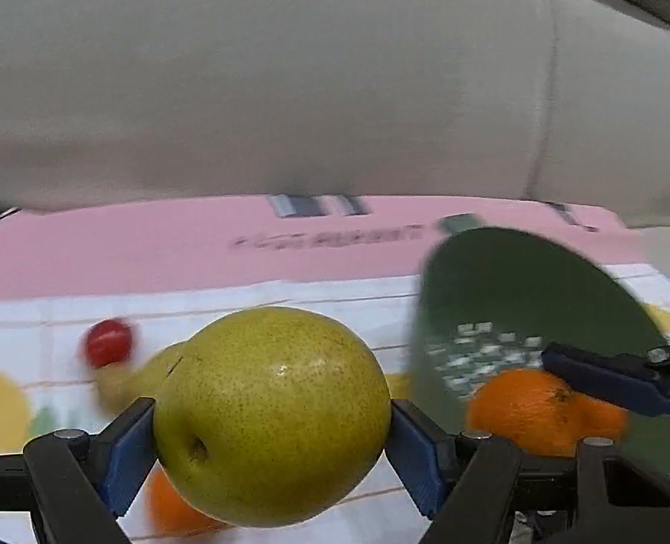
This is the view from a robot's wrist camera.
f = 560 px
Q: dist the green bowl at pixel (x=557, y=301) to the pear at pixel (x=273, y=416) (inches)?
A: Approximately 12.7 inches
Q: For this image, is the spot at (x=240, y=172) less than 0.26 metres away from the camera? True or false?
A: False
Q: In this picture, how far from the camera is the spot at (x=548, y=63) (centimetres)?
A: Approximately 57.0 centimetres
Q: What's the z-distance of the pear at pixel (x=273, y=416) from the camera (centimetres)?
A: Approximately 11.0 centimetres
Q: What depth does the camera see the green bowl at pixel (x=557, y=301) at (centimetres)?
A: Approximately 38.1 centimetres
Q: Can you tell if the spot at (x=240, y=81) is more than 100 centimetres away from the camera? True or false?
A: False
